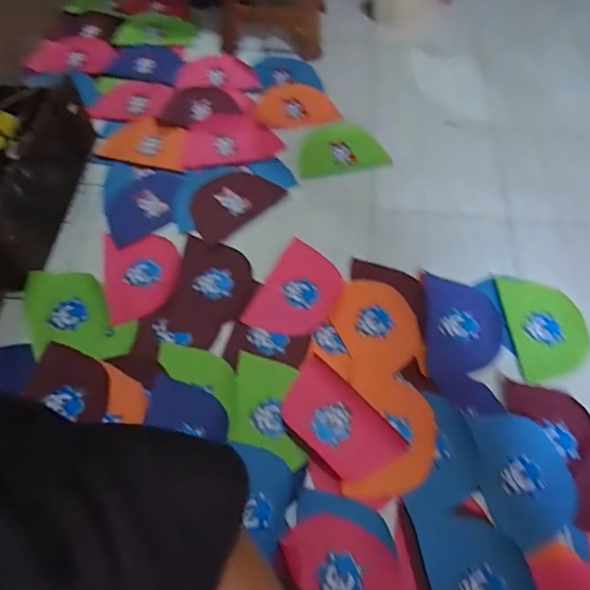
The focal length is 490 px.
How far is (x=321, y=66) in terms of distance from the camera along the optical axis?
70.63 inches

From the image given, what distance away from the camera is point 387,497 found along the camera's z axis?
1048mm

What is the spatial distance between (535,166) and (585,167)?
0.517 ft

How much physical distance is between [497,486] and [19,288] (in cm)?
123.3

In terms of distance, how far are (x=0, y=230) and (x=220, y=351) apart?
22.39 inches

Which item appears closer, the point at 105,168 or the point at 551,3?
the point at 105,168

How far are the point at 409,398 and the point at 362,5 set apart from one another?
5.216 feet

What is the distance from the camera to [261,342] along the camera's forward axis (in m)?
1.209

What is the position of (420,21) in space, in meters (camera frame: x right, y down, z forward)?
(0.478, -1.046, 1.864)

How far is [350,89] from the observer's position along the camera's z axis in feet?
5.672

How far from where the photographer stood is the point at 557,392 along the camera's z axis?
1.178 meters

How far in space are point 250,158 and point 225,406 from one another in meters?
0.799

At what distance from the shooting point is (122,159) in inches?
60.55

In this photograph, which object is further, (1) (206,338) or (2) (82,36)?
(2) (82,36)

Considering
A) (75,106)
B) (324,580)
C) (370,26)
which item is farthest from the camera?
(370,26)

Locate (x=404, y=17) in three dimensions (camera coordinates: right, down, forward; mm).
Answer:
(418, -1057, 1859)

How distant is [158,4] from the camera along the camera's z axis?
1.955m

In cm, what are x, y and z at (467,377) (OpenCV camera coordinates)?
(41.9, 20.0, 118.5)

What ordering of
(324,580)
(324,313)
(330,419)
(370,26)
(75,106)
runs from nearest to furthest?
(324,580) → (330,419) → (324,313) → (75,106) → (370,26)

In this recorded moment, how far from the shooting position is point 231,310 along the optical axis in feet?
4.135

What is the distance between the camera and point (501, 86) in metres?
1.694

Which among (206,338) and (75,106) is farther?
(75,106)

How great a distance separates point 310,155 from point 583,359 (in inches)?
37.60
